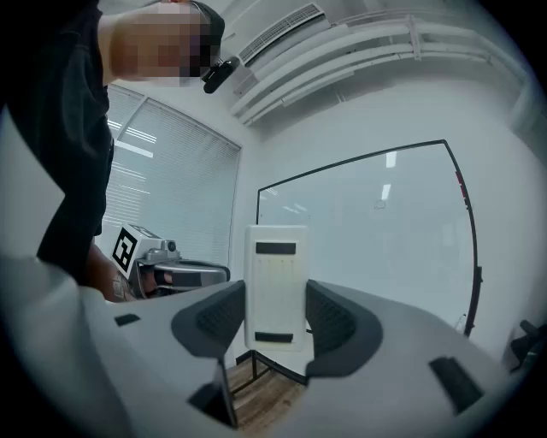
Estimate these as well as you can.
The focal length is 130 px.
Who's farther from the camera here, the eraser at 276,287 or the whiteboard at 377,231? -> whiteboard
Estimate the camera's range to the spot at 310,177. In meters, please. No need to be exact. -> 0.74
Taking depth into account, what's the distance between the whiteboard at 377,231 and the spot at 274,115? In meters, please. No need to be exact. -> 2.00
What's the camera's distance to the spot at 183,271? In meters, please. No need to be exact. -> 0.14
Along the viewing direction, how far away is the spot at 293,136? In meters, please. No need to be exact. -> 1.31
